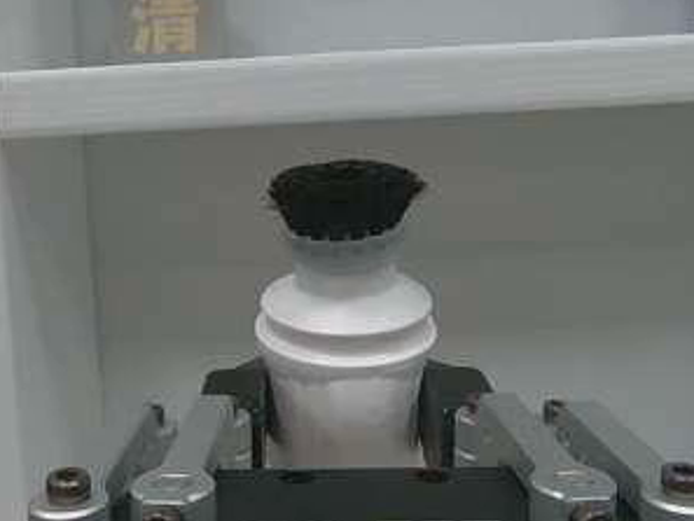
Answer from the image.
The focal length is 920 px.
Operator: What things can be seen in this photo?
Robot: A white object topped with dark bristles, a robot gripper and a pale shelf are in view.
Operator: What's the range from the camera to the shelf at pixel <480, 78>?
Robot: 23.0 cm
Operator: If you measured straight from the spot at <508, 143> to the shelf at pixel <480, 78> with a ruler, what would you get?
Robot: 8.6 cm
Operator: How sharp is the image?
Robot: Somewhat soft and blurry.
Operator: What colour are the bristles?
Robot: The bristles are black.
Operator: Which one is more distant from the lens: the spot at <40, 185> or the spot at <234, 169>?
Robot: The spot at <234, 169>
